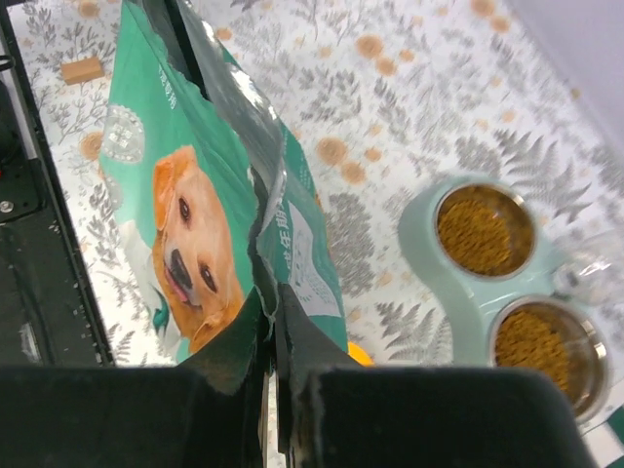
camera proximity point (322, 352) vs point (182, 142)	point (322, 352)
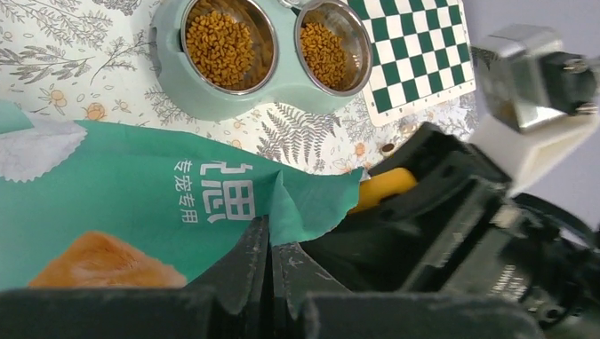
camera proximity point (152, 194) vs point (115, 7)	point (152, 194)
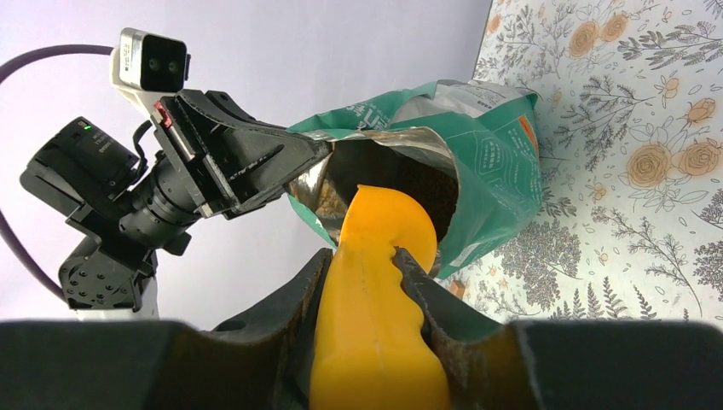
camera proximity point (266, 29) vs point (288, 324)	point (288, 324)
